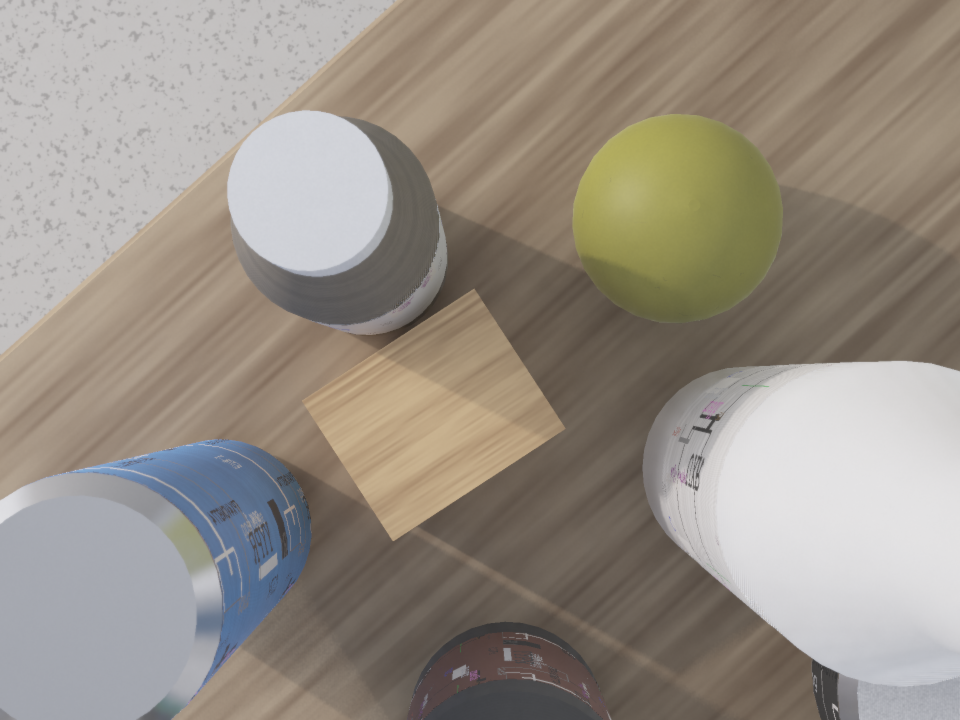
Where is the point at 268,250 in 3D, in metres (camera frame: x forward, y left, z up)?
(0.232, 0.039, 0.020)

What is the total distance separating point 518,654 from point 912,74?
205 millimetres

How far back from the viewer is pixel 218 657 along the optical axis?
0.243m

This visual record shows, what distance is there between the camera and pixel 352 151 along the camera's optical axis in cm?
23.2

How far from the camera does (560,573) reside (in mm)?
368

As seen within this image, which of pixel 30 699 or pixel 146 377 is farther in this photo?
pixel 146 377

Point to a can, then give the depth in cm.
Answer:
[142,578], 23.4 cm

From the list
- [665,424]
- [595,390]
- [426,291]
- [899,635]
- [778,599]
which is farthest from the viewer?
[595,390]

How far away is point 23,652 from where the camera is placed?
0.234 metres

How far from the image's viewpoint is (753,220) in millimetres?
317

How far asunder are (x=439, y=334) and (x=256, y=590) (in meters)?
0.083

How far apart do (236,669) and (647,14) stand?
0.229m

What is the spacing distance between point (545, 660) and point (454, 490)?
0.166 ft

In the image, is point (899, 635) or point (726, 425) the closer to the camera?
point (899, 635)

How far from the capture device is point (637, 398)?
368 millimetres

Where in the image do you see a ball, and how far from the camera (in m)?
(677, 218), 0.313 m

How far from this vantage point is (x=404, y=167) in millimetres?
263

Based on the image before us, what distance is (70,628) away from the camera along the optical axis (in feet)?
0.767

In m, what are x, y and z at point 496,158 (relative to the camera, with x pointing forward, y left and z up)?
(0.369, -0.005, 0.060)
